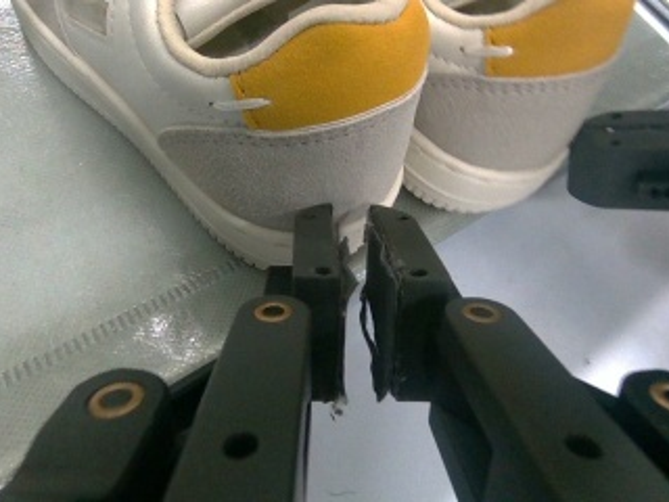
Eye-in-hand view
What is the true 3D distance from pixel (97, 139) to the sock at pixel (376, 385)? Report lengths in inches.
sock not visible
Where in the image can you see a grey mat?
(7, 239)
